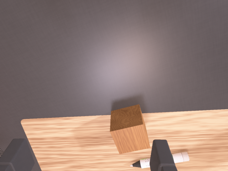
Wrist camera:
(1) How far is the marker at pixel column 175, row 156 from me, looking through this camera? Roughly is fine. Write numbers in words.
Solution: Eleven inches.
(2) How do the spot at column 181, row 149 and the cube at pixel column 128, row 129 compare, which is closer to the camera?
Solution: The cube at pixel column 128, row 129.
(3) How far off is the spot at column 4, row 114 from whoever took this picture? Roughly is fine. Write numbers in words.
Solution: Ten inches.
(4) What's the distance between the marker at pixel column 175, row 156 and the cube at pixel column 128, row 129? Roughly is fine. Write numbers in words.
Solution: Five inches.
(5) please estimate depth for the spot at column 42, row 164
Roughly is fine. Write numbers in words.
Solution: Twelve inches.
